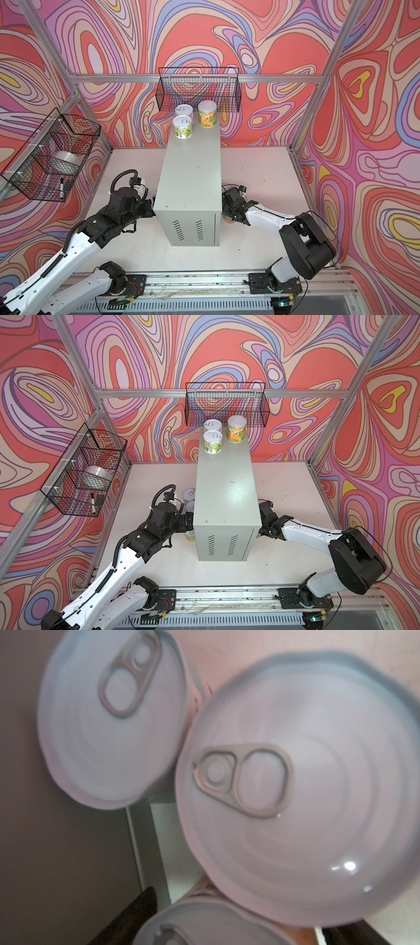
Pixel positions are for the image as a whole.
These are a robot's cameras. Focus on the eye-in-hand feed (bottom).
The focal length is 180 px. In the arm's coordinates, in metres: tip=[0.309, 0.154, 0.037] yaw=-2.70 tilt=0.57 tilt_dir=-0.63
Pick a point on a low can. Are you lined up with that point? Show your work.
Low can: at (210, 934)
Where the gripper would land: (231, 896)
Gap right in the picture ~ 0.002 m
Gap up in the picture ~ 0.005 m (measured in the arm's xy plane; from this camera angle, the point appears below the landing spot)
Picture right, in the arm's axes = (cos(yaw), sin(yaw)) = (cos(-2.70), sin(-2.70)) = (-0.904, -0.427)
Picture up, in the arm's axes = (-sin(yaw), cos(yaw)) = (0.427, -0.904)
Move = gap right * picture right + gap up * picture up = 0.002 * (-0.904, -0.427) + 0.005 * (0.427, -0.904) = (0.000, -0.005) m
Goal = tip + move = (0.309, 0.154) + (0.000, -0.005) = (0.309, 0.149) m
Length of the move = sqrt(0.000**2 + (-0.005)**2) = 0.005 m
Lined up (within 0.02 m)? 0.005 < 0.02, so yes
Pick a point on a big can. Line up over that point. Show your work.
Big can: at (312, 788)
Where the gripper would land: (231, 896)
Gap right in the picture ~ 0.035 m
Gap up in the picture ~ 0.050 m
Picture right, in the arm's axes = (cos(yaw), sin(yaw)) = (cos(-2.70), sin(-2.70)) = (-0.904, -0.427)
Picture up, in the arm's axes = (-sin(yaw), cos(yaw)) = (0.427, -0.904)
Move = gap right * picture right + gap up * picture up = 0.035 * (-0.904, -0.427) + 0.050 * (0.427, -0.904) = (-0.010, -0.060) m
Goal = tip + move = (0.309, 0.154) + (-0.010, -0.060) = (0.299, 0.094) m
Length of the move = sqrt((-0.010)**2 + (-0.060)**2) = 0.061 m
Lined up already (within 0.02 m)? 0.061 >= 0.02, so no
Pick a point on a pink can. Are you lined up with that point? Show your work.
Pink can: at (114, 717)
Where the gripper would land: (231, 896)
Gap right in the picture ~ -0.038 m
Gap up in the picture ~ 0.078 m
Picture right, in the arm's axes = (cos(yaw), sin(yaw)) = (cos(-2.70), sin(-2.70)) = (-0.904, -0.427)
Picture up, in the arm's axes = (-sin(yaw), cos(yaw)) = (0.427, -0.904)
Move = gap right * picture right + gap up * picture up = -0.038 * (-0.904, -0.427) + 0.078 * (0.427, -0.904) = (0.068, -0.054) m
Goal = tip + move = (0.309, 0.154) + (0.068, -0.054) = (0.377, 0.100) m
Length of the move = sqrt(0.068**2 + (-0.054)**2) = 0.087 m
Lined up (within 0.02 m)? 0.087 >= 0.02, so no
